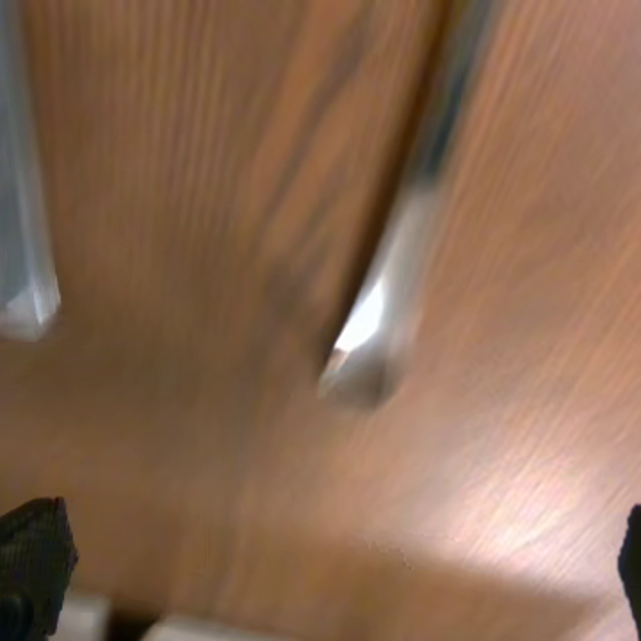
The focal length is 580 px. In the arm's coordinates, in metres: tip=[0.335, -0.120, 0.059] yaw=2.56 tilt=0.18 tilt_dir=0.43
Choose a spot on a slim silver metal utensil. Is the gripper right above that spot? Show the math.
Slim silver metal utensil: at (376, 335)
Spot straight below the gripper: (369, 309)
Offset right in the image ≈ 0.002 m
Offset up in the image ≈ -0.008 m
Image right, in the arm's axes = (cos(yaw), sin(yaw)) = (cos(2.56), sin(2.56)) = (-0.836, 0.549)
Image up, in the arm's axes = (-sin(yaw), cos(yaw)) = (-0.549, -0.836)
Move = offset right × image right + offset up × image up = 0.002 × (-0.836, 0.549) + (-0.008) × (-0.549, -0.836) = (0.003, 0.008) m
New position = tip + move = (0.335, -0.120) + (0.003, 0.008) = (0.338, -0.112) m
Length of the move = √(0.003² + 0.008²) = 0.009 m
Lined up (within 0.02 m)? 0.009 < 0.02, so yes
